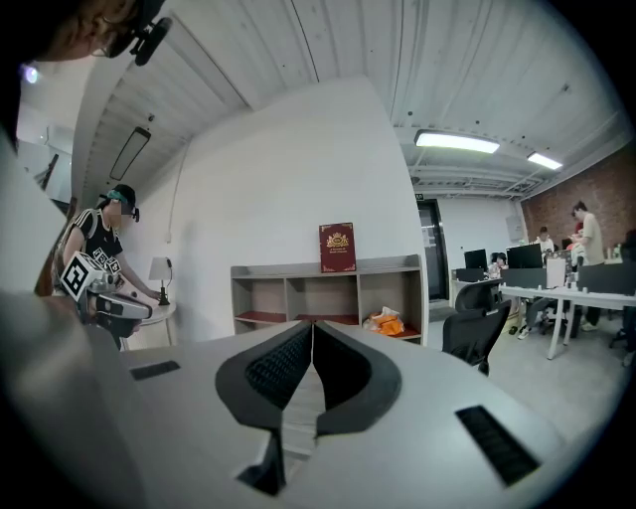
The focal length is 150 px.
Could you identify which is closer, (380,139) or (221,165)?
(380,139)

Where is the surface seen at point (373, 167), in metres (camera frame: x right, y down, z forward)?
(0.318, -0.458, 0.733)

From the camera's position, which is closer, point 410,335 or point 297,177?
point 410,335

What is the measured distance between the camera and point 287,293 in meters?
0.643

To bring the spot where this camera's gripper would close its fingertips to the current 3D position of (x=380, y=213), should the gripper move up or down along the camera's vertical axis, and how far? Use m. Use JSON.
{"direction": "up", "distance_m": 0.240}

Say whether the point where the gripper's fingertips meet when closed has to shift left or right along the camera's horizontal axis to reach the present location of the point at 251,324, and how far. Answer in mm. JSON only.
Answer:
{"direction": "left", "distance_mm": 369}

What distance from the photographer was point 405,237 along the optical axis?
66.0 cm

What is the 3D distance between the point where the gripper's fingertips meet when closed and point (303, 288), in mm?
666

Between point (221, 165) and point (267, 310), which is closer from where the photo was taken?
point (267, 310)

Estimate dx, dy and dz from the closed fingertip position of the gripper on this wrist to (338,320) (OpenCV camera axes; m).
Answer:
(0.109, 0.257, 0.518)

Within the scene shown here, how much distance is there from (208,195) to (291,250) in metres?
0.877

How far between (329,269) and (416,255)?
0.379 metres

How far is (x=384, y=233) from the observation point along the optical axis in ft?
2.251

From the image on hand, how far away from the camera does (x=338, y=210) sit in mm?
750

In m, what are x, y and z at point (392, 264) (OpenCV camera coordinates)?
(0.362, 0.067, 0.659)

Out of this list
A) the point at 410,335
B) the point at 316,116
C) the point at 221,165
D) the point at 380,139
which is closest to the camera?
the point at 410,335

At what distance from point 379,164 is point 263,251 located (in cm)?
81.0

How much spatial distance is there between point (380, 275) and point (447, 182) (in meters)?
3.507

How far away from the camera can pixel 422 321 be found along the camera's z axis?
1.623 feet

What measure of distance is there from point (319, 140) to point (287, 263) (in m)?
0.792

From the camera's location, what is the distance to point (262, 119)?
3.236ft

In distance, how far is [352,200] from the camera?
0.739m

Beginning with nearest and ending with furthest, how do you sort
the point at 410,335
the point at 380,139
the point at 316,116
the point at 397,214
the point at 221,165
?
the point at 410,335, the point at 397,214, the point at 380,139, the point at 316,116, the point at 221,165

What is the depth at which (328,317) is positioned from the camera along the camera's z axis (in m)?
0.675

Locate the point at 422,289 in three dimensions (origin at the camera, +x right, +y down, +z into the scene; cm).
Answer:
(42.7, 15.5, 51.0)

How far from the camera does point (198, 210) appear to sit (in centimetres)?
101.6

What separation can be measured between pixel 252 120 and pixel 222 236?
1053 millimetres
